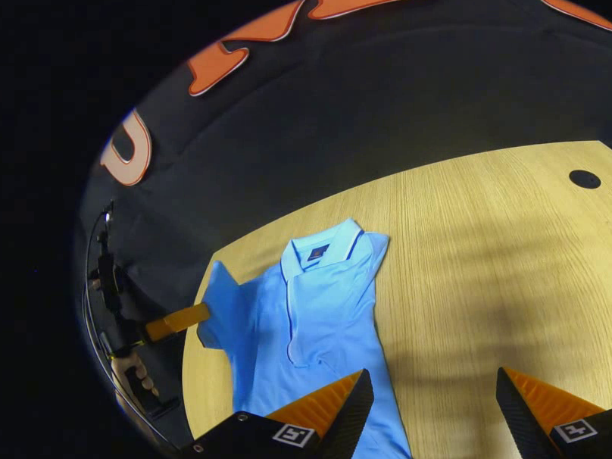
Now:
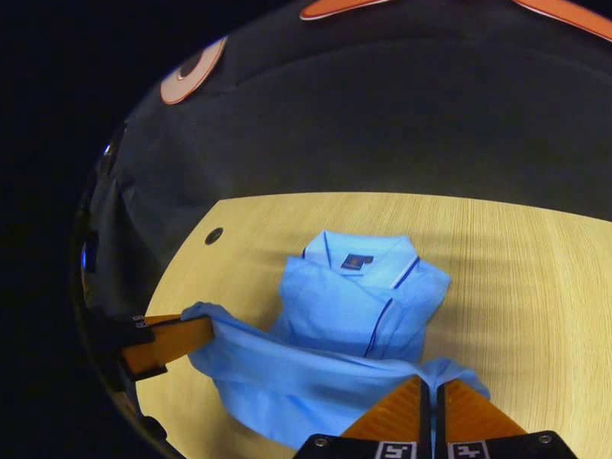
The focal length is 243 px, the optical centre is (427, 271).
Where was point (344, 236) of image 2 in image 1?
[307, 238]
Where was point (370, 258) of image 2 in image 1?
[327, 246]
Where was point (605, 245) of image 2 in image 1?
[539, 163]
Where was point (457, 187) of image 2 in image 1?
[382, 166]
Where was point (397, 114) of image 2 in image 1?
[302, 132]
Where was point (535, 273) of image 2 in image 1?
[466, 208]
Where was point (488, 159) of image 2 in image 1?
[389, 133]
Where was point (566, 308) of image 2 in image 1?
[504, 227]
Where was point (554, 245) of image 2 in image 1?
[483, 179]
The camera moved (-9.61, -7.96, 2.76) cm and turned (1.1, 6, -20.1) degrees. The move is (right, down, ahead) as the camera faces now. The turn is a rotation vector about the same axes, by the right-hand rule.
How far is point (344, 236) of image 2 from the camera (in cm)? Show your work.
Same point in image 1: (307, 238)
Lens distortion: too large to triangulate
Depth by eye ≈ 35.1 cm
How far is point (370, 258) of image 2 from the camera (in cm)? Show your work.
Same point in image 1: (327, 246)
Lens distortion: too large to triangulate
Depth by eye ≈ 32.5 cm
